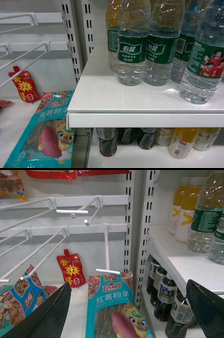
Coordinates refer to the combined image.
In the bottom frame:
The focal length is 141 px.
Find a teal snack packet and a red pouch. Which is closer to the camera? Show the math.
Teal snack packet: pixel (114, 310), depth ≈ 46.1 cm
Red pouch: pixel (70, 271), depth ≈ 59.8 cm
Depths: 46.1 < 59.8
Closer to the camera: teal snack packet
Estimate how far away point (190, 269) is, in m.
0.325
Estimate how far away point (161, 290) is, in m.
0.476
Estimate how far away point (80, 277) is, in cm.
61.5
